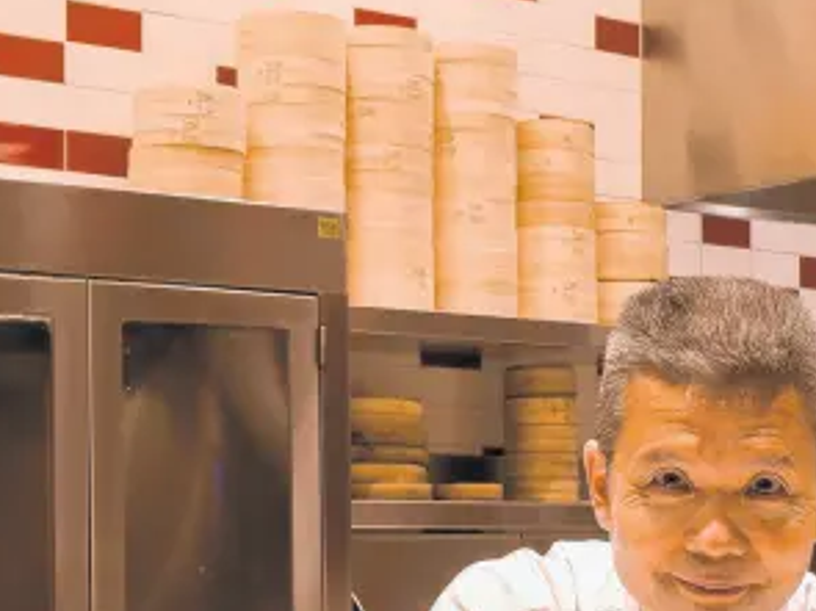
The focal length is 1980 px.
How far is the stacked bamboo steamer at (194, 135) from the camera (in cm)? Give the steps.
Edges: (131, 141), (245, 141)
Physical size ≈ 21.1 cm
Size in the image = 245 − 131 = 114 px
Distance from the camera = focal length × physical size ÷ size in the image = 1980 × 21.1 ÷ 114 = 366.5 cm
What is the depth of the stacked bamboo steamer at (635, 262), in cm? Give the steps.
Edges: (609, 199), (611, 325)
Physical size ≈ 27.3 cm
Size in the image = √((611 − 609)² + (325 − 199)²) = 126 px
Distance from the camera = focal length × physical size ÷ size in the image = 1980 × 27.3 ÷ 126 = 429.0 cm
